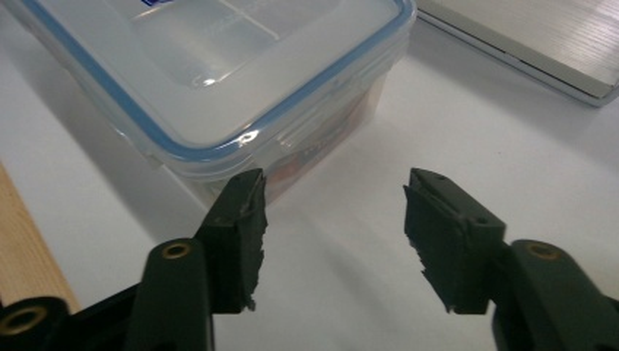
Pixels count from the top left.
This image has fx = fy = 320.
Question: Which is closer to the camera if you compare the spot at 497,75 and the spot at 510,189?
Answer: the spot at 510,189

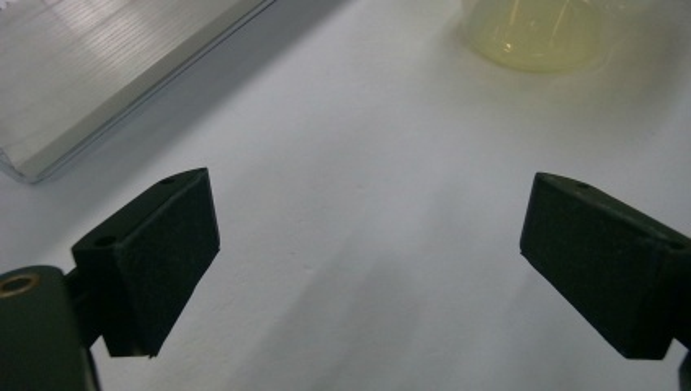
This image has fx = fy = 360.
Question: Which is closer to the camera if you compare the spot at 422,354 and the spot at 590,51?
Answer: the spot at 422,354

